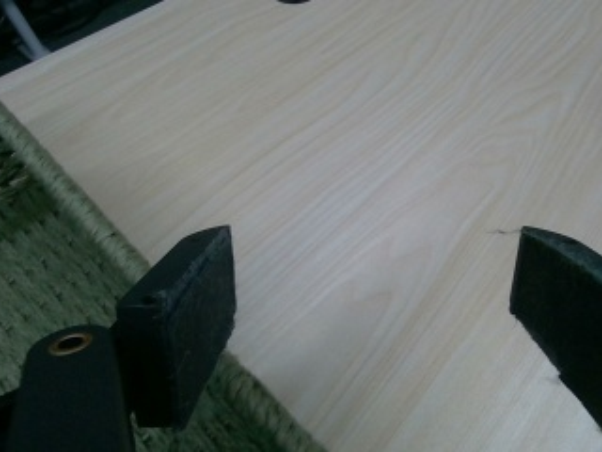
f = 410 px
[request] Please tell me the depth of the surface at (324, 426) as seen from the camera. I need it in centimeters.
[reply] ~20.3 centimeters
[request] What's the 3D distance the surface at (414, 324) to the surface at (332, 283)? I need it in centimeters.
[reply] ~5.4 centimeters
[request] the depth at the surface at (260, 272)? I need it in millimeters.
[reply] ~252 millimeters
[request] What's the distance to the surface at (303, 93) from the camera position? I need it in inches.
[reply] ~13.3 inches
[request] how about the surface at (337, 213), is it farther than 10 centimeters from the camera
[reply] yes
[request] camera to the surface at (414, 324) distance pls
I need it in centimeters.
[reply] ~22.8 centimeters
